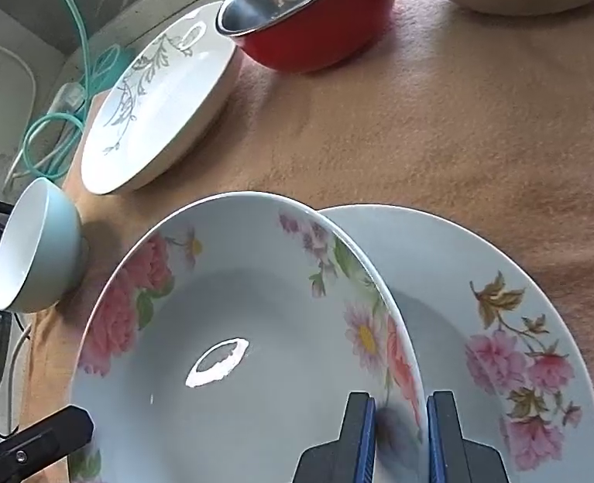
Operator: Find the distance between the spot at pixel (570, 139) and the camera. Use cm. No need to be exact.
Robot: 17
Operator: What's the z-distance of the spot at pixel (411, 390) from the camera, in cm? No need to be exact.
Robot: 11
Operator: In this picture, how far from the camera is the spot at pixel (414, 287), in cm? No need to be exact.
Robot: 17
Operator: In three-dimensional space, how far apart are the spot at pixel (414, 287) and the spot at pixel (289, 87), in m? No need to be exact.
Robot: 0.18
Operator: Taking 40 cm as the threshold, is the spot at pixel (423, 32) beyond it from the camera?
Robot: No
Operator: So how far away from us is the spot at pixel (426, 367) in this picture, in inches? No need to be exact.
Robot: 7
